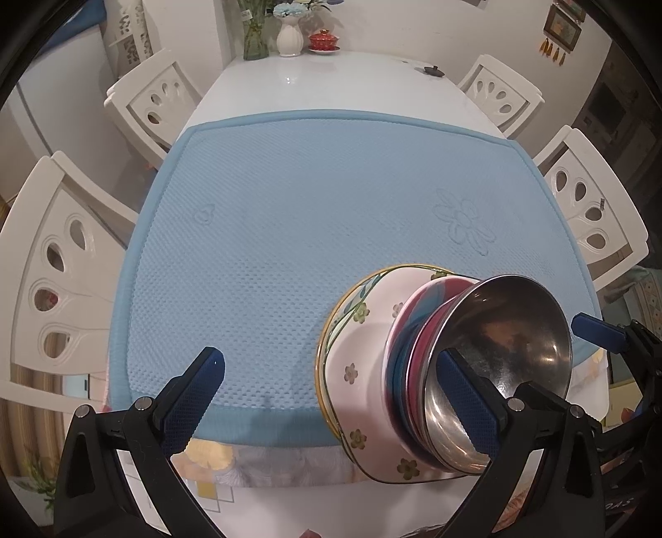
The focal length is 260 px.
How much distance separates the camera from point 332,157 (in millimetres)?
318

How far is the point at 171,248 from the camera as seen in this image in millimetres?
247

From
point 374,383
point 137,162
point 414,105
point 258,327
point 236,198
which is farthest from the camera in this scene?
point 414,105

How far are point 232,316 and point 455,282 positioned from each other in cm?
18.8

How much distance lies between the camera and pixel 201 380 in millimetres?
83

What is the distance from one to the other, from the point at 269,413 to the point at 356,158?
12.57 inches

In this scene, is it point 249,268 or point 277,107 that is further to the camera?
point 277,107

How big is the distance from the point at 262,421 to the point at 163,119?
22.23 inches

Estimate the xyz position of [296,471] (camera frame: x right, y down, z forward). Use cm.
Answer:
(-2.7, 16.1, 16.4)

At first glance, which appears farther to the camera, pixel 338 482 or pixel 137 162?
pixel 137 162

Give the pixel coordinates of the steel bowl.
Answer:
[503, 352]

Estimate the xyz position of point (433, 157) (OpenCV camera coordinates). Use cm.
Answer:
(16.2, -18.4, 33.8)

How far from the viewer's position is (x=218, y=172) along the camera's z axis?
0.299m

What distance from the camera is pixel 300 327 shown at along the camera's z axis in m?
0.220

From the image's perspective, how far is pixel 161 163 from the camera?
14.32 inches

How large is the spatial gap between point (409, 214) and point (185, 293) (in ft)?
0.859

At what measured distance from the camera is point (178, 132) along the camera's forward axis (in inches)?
16.23

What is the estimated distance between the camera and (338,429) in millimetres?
145
